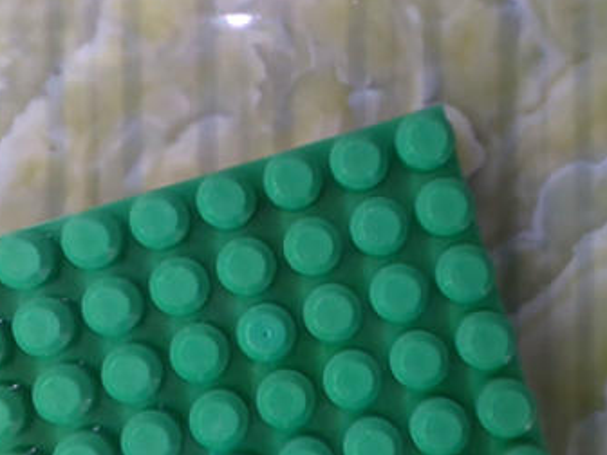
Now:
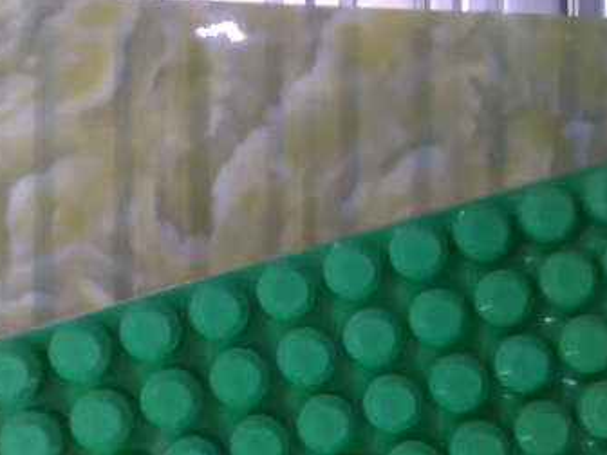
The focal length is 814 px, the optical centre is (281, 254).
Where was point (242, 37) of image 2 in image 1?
[21, 7]
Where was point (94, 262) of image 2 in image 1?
out of view
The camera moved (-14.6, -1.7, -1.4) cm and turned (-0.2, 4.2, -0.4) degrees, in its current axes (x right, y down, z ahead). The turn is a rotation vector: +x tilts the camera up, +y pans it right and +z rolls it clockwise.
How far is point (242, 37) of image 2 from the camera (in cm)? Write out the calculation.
In image 1: (21, 7)
Lens distortion: small
Without the rotation = (21, 7) rotated by (0.2, -4.2, 0.4) degrees = (-45, -5)
Disparity in x = -45 - 242 = -287 px
Pixels from centre = -45 - 281 = -326 px
Depth = (focal length * move right - pixels from centre * move ahead) / disparity = (814 * (-14.6) - (-326) * (-1.4)) / (-287) = (-11884.4 - 456.4) / (-287) = -12340.8 / (-287) = 43.0 cm
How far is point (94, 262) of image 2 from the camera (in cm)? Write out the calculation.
In image 1: out of view, so can't triangulate
Depth by eye ~ 42.2 cm
